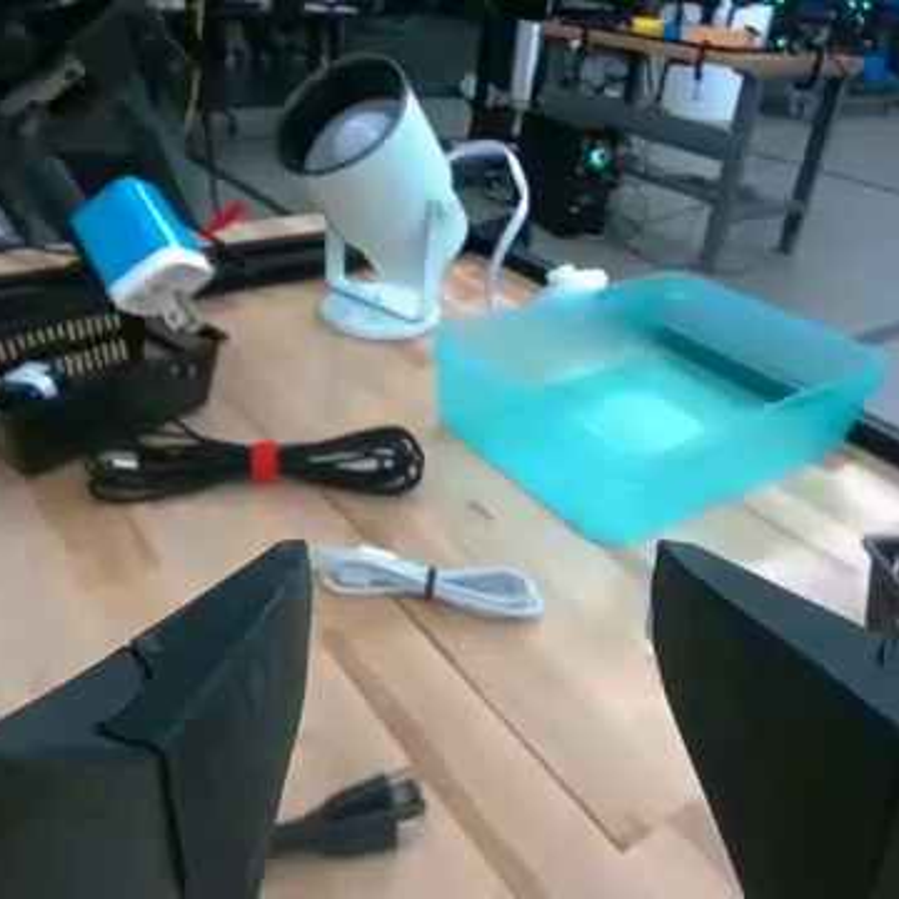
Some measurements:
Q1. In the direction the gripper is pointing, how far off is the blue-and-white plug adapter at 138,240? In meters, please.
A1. 0.195 meters

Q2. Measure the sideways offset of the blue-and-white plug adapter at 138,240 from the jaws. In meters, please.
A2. left by 0.109 meters

